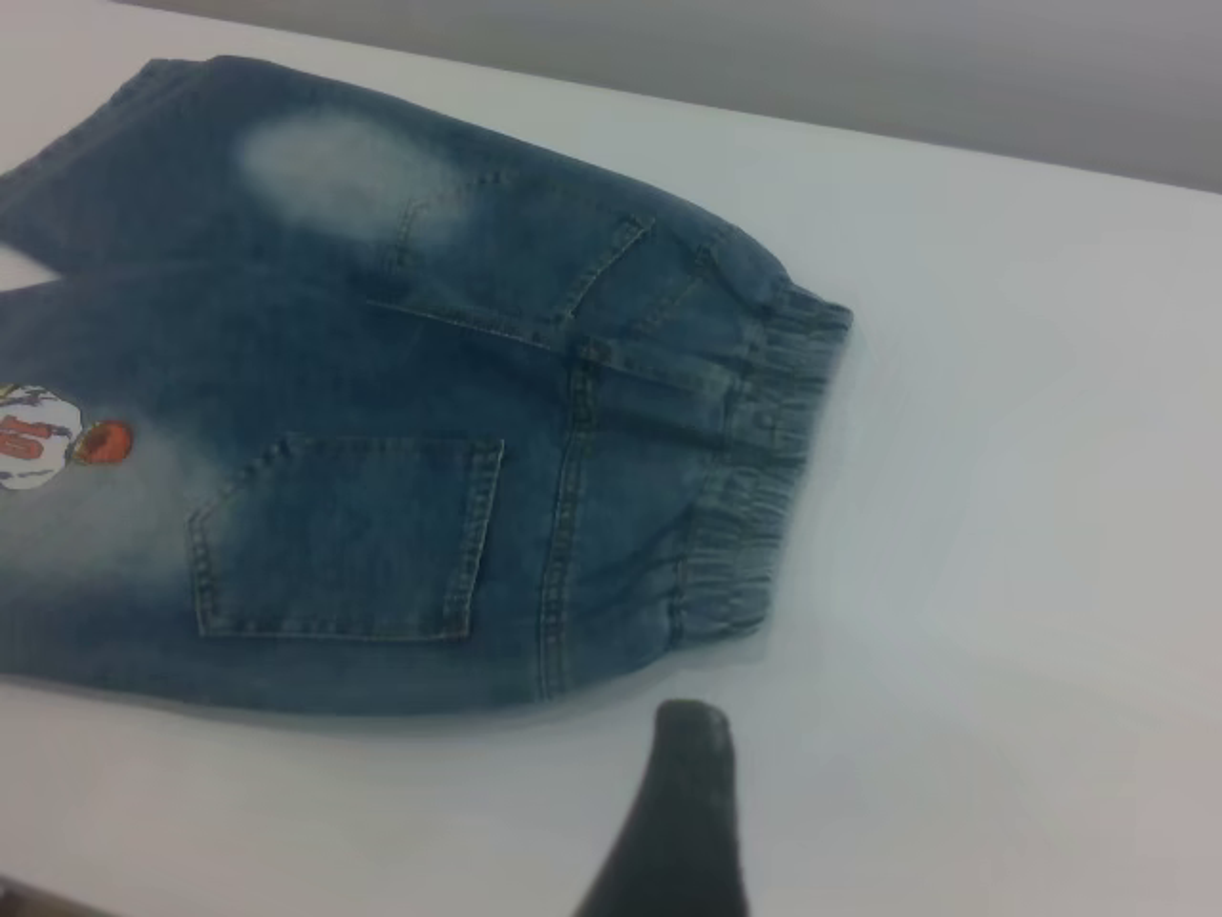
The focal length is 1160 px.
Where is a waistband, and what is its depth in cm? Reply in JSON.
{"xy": [747, 516], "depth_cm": 52.9}
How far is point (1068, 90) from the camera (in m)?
0.762
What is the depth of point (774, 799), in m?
0.468
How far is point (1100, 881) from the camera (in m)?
0.448
